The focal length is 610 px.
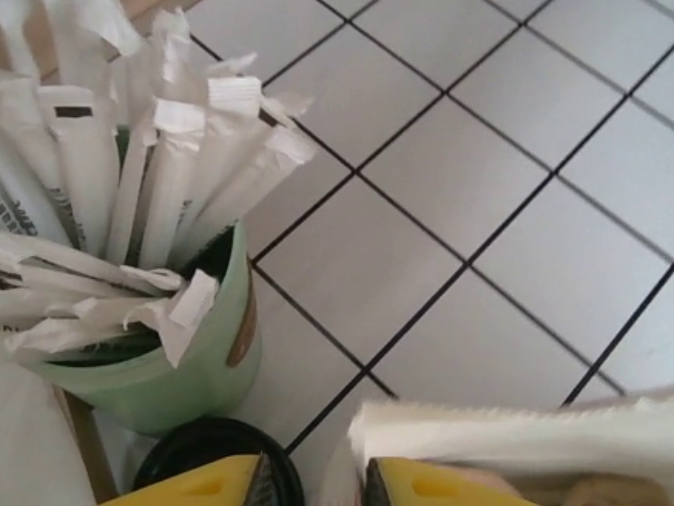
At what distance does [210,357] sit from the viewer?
252 millimetres

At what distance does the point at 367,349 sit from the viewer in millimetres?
377

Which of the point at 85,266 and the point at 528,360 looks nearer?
the point at 85,266

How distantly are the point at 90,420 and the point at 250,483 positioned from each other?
0.294m

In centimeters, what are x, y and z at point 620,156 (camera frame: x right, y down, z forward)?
(20.6, -7.0, 45.1)

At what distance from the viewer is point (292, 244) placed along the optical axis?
40.4 centimetres

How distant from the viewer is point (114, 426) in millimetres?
346

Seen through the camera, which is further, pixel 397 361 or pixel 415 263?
pixel 415 263

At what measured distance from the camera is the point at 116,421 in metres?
0.345

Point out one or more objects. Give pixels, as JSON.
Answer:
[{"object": "black round lid", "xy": [225, 452]}]

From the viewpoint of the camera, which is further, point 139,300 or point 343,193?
point 343,193

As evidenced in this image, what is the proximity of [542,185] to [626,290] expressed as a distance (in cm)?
9.0

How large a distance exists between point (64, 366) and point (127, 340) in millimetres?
23

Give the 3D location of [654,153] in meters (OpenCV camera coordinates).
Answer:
(0.232, -0.072, 0.454)

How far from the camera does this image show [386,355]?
376 millimetres

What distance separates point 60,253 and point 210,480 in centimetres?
11.5

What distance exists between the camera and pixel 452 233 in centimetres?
41.5

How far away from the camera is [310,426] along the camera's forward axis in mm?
355
